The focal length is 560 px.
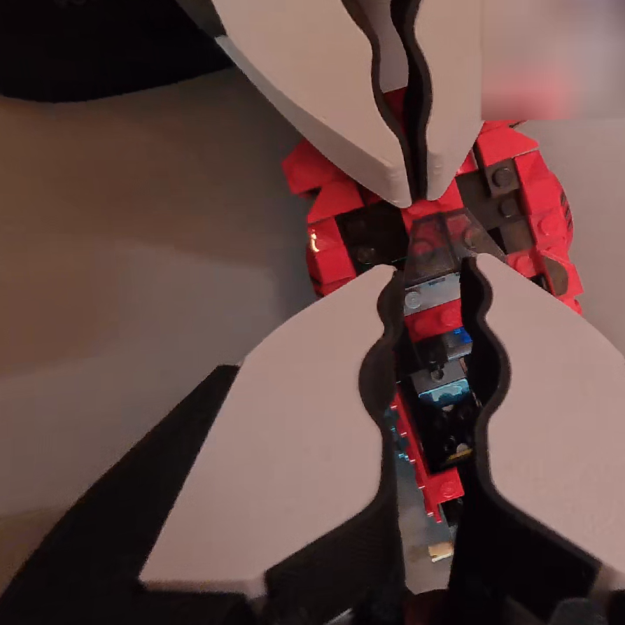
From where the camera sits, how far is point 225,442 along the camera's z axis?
0.086 m

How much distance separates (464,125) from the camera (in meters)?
0.117

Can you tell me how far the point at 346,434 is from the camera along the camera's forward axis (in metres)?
0.083

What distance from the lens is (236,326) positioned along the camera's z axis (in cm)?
18.3

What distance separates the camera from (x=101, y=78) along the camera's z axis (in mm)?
172

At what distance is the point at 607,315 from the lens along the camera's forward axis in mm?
164

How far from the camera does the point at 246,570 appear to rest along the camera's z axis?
2.66 inches

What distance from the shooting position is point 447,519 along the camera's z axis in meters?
0.165

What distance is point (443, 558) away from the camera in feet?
0.570
